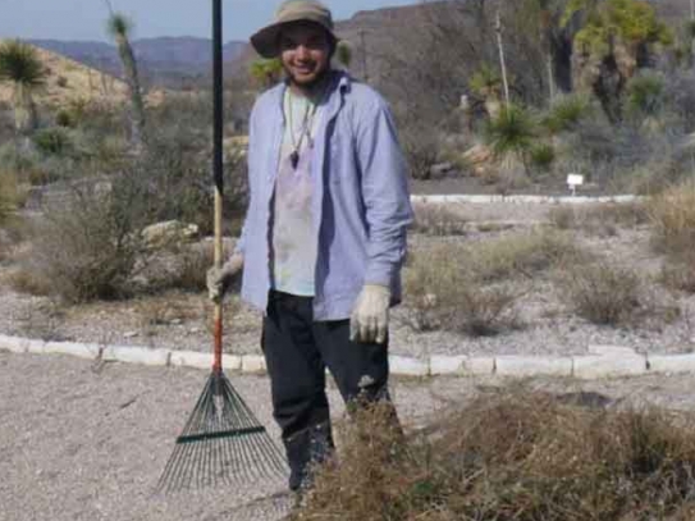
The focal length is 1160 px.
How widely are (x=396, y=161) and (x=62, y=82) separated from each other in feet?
171

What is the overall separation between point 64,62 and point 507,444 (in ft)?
195

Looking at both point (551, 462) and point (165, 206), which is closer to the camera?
point (551, 462)

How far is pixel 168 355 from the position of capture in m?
7.02

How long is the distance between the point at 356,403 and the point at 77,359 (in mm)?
4107

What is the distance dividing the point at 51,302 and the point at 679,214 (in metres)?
5.18

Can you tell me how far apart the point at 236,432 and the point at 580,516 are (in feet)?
6.28

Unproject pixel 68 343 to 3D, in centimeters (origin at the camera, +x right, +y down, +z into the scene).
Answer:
(-178, 53, 747)

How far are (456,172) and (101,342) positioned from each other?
42.0 ft

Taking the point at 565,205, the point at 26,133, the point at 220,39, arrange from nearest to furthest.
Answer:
the point at 220,39 → the point at 565,205 → the point at 26,133

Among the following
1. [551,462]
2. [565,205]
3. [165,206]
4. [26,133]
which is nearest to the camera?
[551,462]

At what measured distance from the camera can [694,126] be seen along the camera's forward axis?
64.4 ft

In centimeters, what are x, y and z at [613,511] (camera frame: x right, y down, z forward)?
(76, 71, 329)

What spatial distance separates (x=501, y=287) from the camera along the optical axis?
866 cm

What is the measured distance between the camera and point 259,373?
6.69m

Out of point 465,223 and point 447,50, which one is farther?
point 447,50

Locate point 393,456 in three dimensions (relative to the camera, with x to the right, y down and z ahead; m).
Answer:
(0.14, 0.58, 3.41)

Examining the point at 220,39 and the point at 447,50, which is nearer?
the point at 220,39

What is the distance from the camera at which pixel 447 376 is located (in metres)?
6.39

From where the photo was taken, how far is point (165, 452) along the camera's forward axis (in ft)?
17.6

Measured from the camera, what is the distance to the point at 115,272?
880 cm

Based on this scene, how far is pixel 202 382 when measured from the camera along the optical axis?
21.6 ft

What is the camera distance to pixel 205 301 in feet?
28.7
